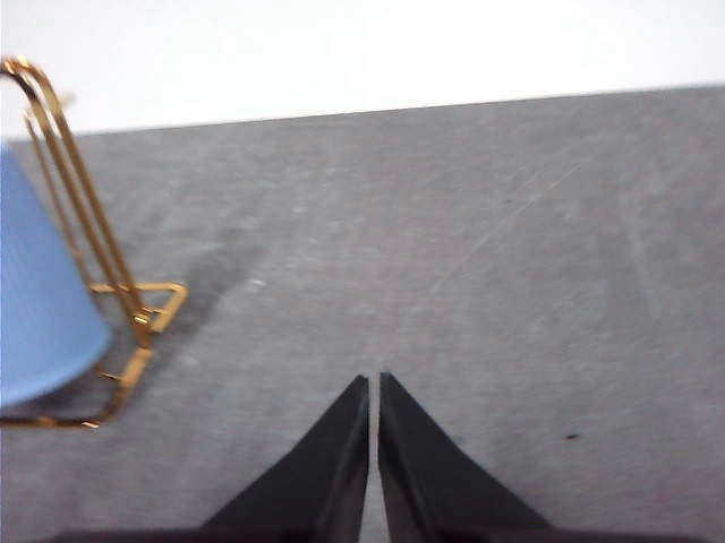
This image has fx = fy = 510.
What depth would a depth sensor at the camera report for the gold rack at 136,307? (in inches) Just the number.
=> 12.5
How far is the surface at 424,209 from me, looking through this camera? (in inches) Just the number.
=> 17.3
How far does the camera sit from the surface at 50,361? (in inches) Just the number.
=> 9.8
Identify the one closer to the camera: the surface at 508,247 or the surface at 590,291.
=> surface at 590,291
What's the distance to the surface at 264,44 from the camera position? (in inches) Just the number.
=> 25.5
Which lies at the greater depth: the surface at 185,183 or the surface at 536,198?
=> surface at 185,183
